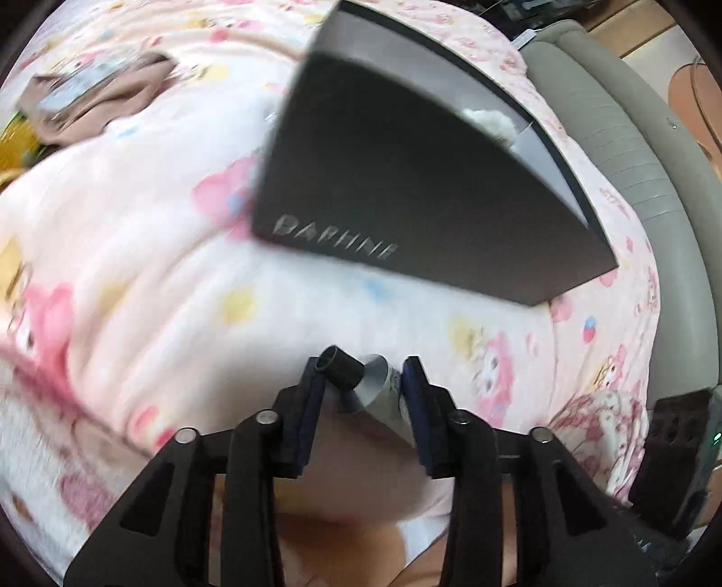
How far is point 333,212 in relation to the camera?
12.9 centimetres

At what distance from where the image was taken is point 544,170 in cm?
26.3

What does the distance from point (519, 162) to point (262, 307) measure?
0.137 m

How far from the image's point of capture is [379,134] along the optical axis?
0.090 meters

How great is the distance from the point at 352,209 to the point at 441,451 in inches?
4.26

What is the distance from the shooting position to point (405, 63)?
0.221 metres

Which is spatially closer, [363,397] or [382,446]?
[363,397]

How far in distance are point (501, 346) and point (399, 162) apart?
0.583 feet

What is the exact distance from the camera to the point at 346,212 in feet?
0.426

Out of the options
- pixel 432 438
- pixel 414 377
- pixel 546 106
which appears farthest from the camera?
pixel 546 106

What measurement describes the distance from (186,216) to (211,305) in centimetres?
4.9

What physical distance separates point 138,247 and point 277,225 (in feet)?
0.238

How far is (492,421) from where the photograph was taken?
7.14 inches

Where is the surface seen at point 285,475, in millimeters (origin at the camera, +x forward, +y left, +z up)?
(65, 21, -51)

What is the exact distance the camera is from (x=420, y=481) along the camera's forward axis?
14.1 centimetres

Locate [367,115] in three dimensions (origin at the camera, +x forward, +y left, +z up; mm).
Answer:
(82, -3, 64)

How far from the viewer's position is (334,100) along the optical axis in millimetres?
77

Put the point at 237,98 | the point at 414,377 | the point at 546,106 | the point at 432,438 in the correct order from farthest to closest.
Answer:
the point at 546,106 > the point at 237,98 > the point at 414,377 > the point at 432,438

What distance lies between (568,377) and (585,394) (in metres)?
0.038

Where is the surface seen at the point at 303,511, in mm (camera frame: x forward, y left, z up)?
(110, 28, -110)

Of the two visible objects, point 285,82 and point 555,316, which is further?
point 555,316

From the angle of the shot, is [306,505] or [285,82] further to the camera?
[285,82]

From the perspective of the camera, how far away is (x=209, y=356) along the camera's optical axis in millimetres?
106
